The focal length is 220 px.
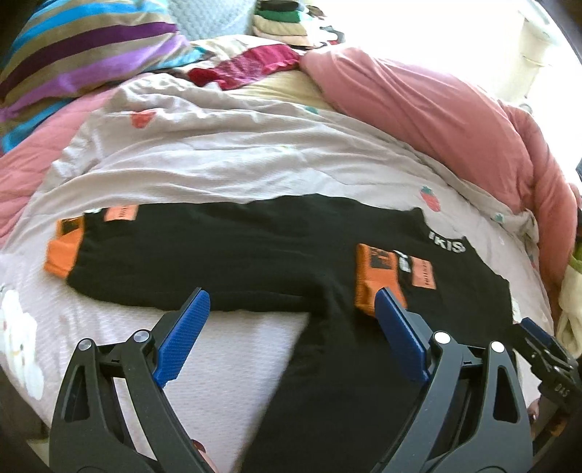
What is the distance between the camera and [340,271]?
0.227 metres

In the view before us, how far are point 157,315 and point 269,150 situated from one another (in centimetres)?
28.8

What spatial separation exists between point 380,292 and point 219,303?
0.132 m

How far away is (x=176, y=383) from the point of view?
5.14 inches

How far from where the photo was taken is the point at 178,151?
297 millimetres

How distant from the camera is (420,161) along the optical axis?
0.474 m

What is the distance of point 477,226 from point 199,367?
0.578 m

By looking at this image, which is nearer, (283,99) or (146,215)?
(146,215)

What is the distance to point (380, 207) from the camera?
0.332 metres

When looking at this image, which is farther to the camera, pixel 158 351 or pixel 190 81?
pixel 190 81

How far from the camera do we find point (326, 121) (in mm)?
454

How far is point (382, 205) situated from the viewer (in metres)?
0.338

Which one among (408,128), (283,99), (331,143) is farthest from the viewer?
(283,99)

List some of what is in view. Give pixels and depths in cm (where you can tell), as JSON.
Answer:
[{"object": "striped pillow", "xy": [84, 47]}, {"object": "orange cuff", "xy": [376, 280], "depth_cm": 23.0}, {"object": "strawberry-print sheet", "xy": [218, 153], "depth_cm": 31.7}, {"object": "red garment", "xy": [243, 65], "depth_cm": 56.8}, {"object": "black long-sleeved shirt", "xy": [276, 250], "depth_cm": 22.3}]

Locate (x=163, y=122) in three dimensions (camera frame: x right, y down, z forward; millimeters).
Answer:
(-215, -185, 301)

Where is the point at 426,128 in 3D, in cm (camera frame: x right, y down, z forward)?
(32.2, -24.4, 41.8)

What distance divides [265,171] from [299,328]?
0.724 ft

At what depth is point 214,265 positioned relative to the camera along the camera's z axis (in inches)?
8.00
